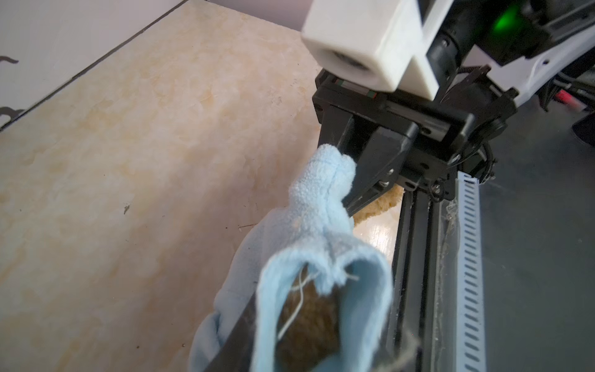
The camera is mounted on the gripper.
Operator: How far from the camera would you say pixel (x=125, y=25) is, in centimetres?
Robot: 52.3
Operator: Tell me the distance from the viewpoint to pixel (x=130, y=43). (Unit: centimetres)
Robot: 50.9
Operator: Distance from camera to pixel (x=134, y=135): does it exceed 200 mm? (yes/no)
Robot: yes
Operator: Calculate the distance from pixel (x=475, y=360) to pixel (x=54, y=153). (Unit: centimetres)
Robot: 70.6
